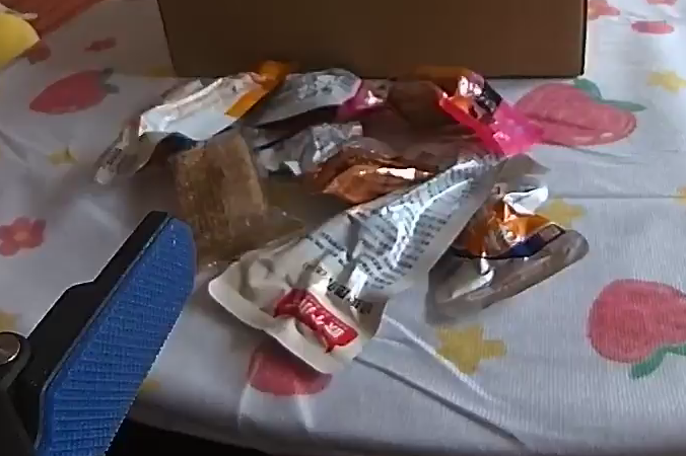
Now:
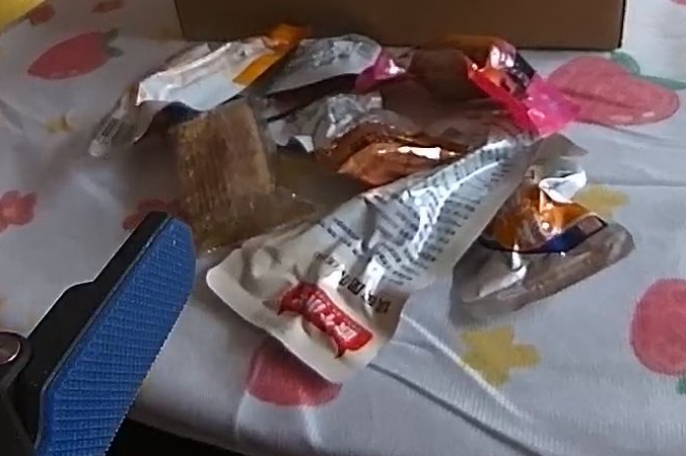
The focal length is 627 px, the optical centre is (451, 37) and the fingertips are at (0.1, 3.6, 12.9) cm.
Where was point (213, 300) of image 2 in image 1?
[215, 307]
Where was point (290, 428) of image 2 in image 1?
[287, 415]
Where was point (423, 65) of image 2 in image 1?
[398, 96]
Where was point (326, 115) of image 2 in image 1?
[311, 142]
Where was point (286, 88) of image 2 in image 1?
[275, 119]
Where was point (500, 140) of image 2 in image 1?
[469, 161]
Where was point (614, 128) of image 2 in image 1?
[575, 148]
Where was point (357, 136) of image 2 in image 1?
[340, 160]
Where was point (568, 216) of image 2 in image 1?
[530, 225]
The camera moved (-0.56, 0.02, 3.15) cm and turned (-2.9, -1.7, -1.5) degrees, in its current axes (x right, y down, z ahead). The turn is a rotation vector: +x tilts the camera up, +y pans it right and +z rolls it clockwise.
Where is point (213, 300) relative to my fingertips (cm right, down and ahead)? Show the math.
Match in image 1: (215, 307)
Lens distortion: too large to triangulate
Estimated depth ≈ 21.4 cm
Right of the camera ≈ -9.2 cm
Down from the camera ≈ 10.1 cm
From the fingertips = (right, down, depth) − fingertips = (-9.2, 10.1, 21.4) − (0.1, 3.6, 12.9) = (-9.3, 6.5, 8.5) cm
If I closed now, would that point be between the fingertips? no
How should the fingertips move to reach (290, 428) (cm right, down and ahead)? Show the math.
Match in image 1: (287, 415)
Lens distortion: significant, but it mostly cancels in the depth
Without the rotation = (287, 415) rotated by (2.9, 1.7, 1.5) degrees = (302, 366)
Parallax in y = 366 − 428 = -62 px
Pixels from centre = 366 − 37 = 329 px
Depth = (focal length × move down − pixels from centre × move ahead) ÷ parallax = (627 × 0.02 − 329 × 3.15) ÷ (-62) = (12.54 − 1036.35) ÷ (-62) = -1023.81 ÷ (-62) = 16.5 cm
Right of the camera ≈ -5.1 cm
Down from the camera ≈ 12.3 cm
From the fingertips = (right, down, depth) − fingertips = (-5.1, 12.3, 16.5) − (0.1, 3.6, 12.9) = (-5.2, 8.7, 3.6) cm
If I closed now, would that point be between the fingertips? no
